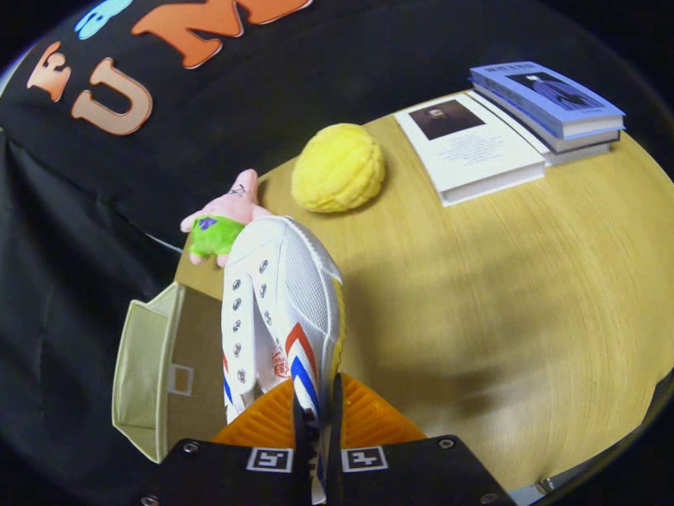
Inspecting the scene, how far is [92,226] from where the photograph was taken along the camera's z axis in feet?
2.521

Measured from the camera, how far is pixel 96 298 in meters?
0.713

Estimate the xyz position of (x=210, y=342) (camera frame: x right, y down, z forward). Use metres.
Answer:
(-0.170, 0.138, 0.320)

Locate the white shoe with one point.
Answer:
(278, 312)

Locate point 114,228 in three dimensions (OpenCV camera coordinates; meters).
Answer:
(-0.937, -0.136, 0.858)

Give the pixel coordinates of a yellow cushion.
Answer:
(337,167)

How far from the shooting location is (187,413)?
23.4 cm

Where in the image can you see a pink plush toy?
[219,221]

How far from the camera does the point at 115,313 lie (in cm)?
76.4

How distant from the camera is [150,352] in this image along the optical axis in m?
0.396

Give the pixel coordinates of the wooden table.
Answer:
[525,304]

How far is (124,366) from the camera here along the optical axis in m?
0.345

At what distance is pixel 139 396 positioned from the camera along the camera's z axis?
0.336 meters

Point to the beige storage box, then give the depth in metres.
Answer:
[147,378], 0.367 metres

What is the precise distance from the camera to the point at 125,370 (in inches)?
13.45
